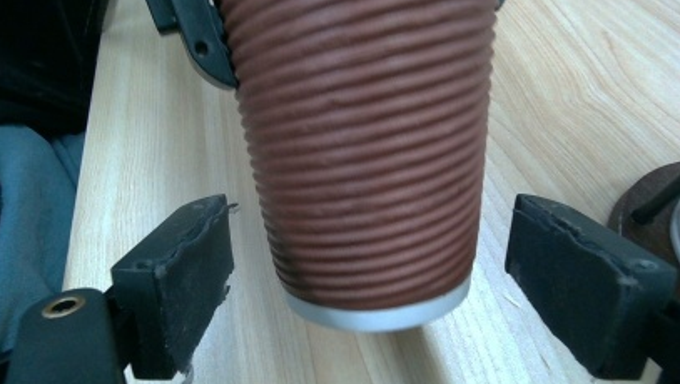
The actual distance between the spot at pixel (303, 249) and the holder @ (654, 202) is close to 5.8 inches.
The actual distance between the spot at pixel (358, 37) and the spot at pixel (655, 57) is close to 9.8 inches.
The actual distance between the spot at pixel (37, 262) and the spot at pixel (164, 291) is close to 6.8 inches.
The actual distance between the spot at pixel (7, 131) and the spot at pixel (132, 359) is close to 10.0 inches.
